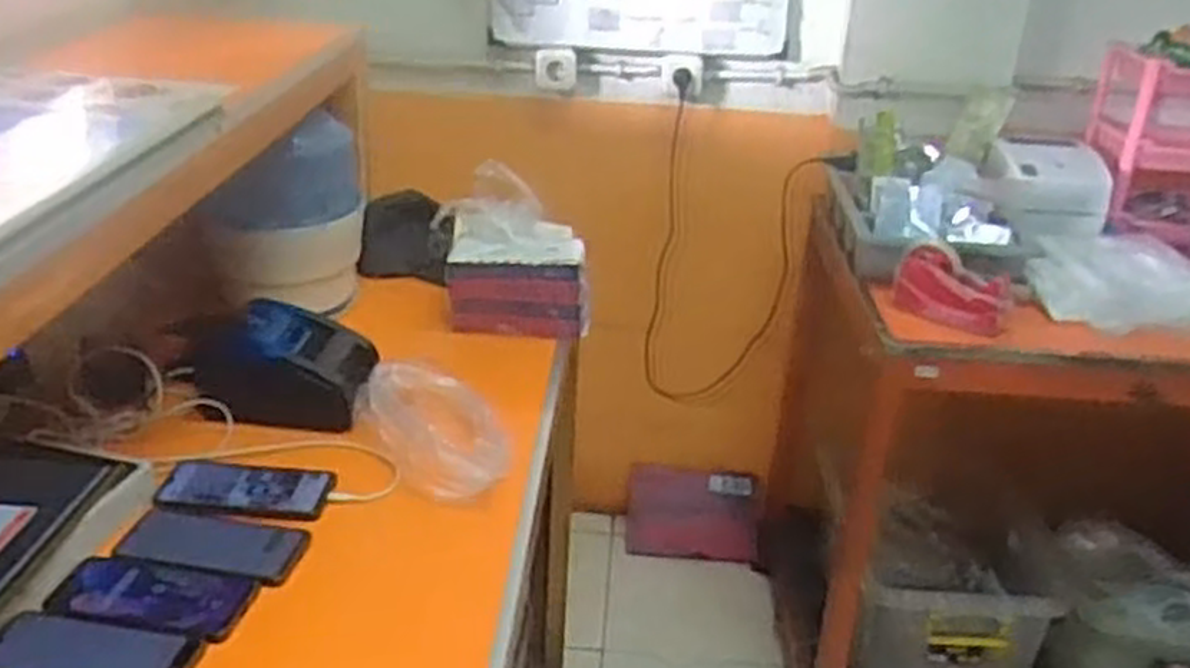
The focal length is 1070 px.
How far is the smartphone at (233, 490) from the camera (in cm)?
110.2
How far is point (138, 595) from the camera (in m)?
0.956
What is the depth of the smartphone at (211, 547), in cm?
101.4
